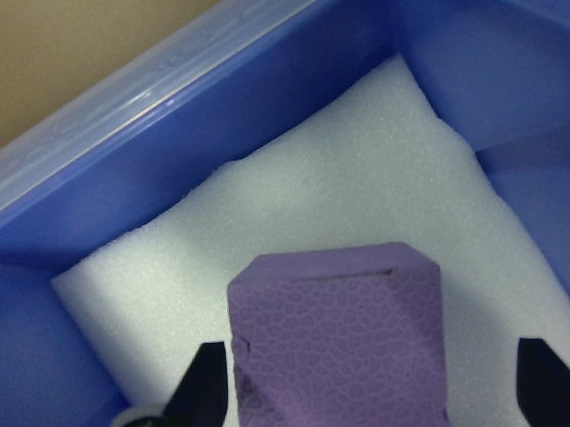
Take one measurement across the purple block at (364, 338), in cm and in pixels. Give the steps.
Actual span ≈ 6.3 cm
Opposite edges: (232, 349), (443, 333)
Span in pixels = √((443 - 232)² + (349 - 333)²) = 212 px
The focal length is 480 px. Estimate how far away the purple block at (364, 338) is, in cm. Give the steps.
Distance from the camera = focal length × actual span / span in pixels = 480 × 6.3 / 212 = 14.3 cm
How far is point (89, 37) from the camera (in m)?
0.226
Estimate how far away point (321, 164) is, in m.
0.194
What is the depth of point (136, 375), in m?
0.190
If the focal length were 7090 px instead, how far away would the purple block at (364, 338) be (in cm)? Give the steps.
Distance from the camera = focal length × actual span / span in pixels = 7090 × 6.3 / 212 = 210.7 cm
